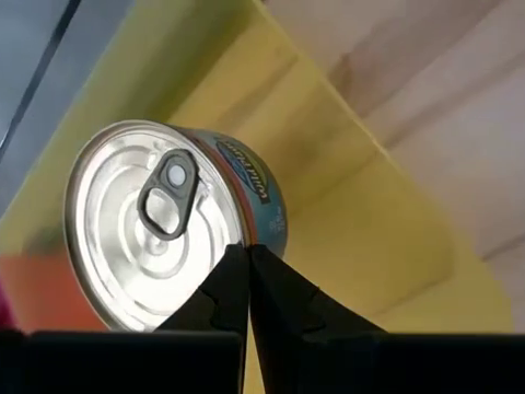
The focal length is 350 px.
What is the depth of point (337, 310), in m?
0.07
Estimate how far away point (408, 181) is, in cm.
17.0
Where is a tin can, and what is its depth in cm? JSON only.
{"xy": [173, 196], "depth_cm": 12.3}
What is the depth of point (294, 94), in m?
0.20
